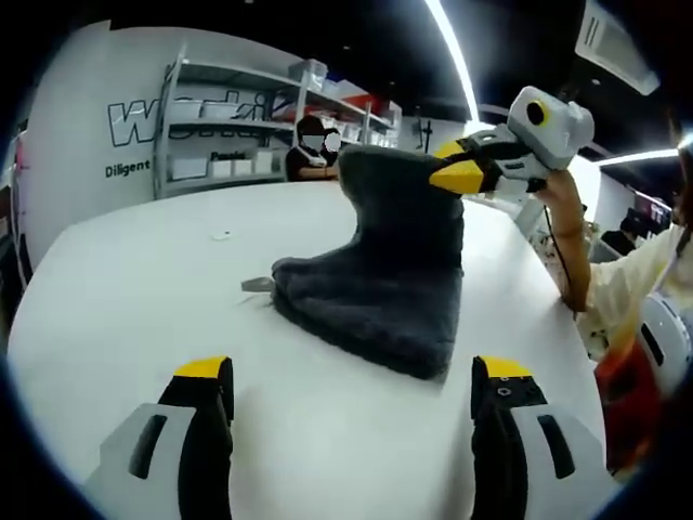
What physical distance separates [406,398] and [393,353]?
3.8 cm

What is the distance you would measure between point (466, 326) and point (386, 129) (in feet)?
16.569

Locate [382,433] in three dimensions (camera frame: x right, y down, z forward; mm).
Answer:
(19, 103, 108)

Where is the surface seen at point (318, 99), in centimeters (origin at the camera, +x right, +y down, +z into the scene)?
(-43.2, -218.5, 254.4)

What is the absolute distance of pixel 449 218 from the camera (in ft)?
0.711

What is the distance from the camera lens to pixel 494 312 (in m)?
0.240

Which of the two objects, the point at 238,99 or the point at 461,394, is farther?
the point at 238,99

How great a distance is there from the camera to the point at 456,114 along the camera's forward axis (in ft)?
14.631

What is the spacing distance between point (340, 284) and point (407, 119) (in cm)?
622.0

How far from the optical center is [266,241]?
14.27 inches

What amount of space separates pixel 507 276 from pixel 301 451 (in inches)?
16.13

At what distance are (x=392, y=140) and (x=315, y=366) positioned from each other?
528.7cm

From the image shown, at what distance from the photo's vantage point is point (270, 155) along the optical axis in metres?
2.321

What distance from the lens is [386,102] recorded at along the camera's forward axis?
13.766 ft

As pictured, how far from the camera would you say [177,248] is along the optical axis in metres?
0.294

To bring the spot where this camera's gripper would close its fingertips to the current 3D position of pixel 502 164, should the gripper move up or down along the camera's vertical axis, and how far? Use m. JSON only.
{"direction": "up", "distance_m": 0.140}

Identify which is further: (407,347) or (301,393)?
(407,347)

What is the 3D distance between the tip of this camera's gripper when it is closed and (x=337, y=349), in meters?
0.053

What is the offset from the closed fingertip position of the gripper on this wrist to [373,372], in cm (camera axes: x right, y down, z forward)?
(1.9, 3.1, 3.0)

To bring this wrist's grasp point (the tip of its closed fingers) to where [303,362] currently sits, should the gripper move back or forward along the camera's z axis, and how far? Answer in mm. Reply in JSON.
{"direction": "forward", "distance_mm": 31}

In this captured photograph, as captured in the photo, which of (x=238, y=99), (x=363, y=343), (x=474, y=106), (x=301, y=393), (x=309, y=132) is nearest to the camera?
(x=301, y=393)

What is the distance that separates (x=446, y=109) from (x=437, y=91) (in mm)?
986

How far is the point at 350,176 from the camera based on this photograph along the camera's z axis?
0.214 m

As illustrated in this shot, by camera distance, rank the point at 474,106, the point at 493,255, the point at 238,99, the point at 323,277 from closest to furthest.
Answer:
1. the point at 323,277
2. the point at 493,255
3. the point at 238,99
4. the point at 474,106

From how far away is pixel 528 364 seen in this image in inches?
6.13

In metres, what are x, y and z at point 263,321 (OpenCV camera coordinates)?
(-0.077, 0.054, 0.190)
